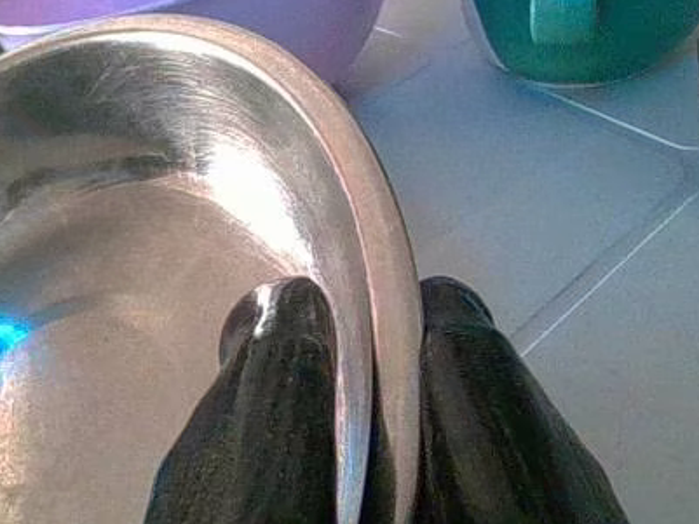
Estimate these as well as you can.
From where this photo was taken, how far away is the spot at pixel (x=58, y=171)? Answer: about 15.4 cm
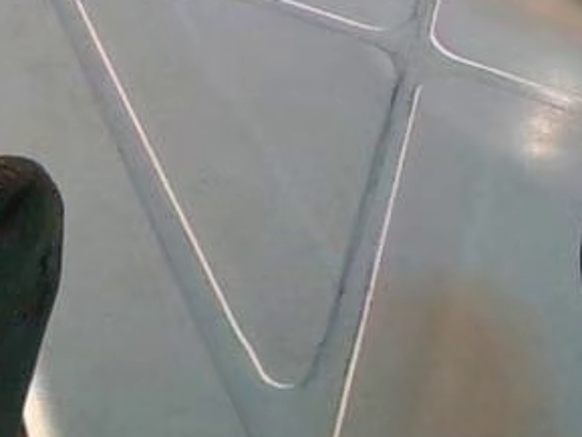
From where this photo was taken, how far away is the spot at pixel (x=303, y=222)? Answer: about 15.2 cm
